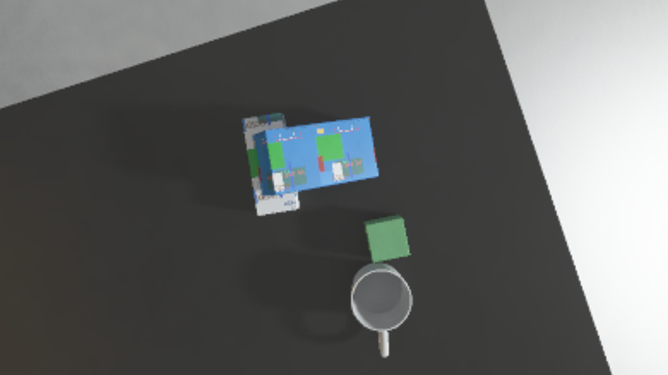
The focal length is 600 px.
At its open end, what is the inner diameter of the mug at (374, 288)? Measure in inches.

2.7 inches.

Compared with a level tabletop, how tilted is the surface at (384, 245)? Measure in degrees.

0 degrees.

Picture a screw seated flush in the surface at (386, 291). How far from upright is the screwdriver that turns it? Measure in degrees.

0 degrees.

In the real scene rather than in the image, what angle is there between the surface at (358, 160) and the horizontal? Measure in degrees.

27 degrees.

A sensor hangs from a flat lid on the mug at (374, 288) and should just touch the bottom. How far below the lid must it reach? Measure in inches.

2.7 inches.

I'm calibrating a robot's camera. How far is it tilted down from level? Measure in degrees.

88 degrees.

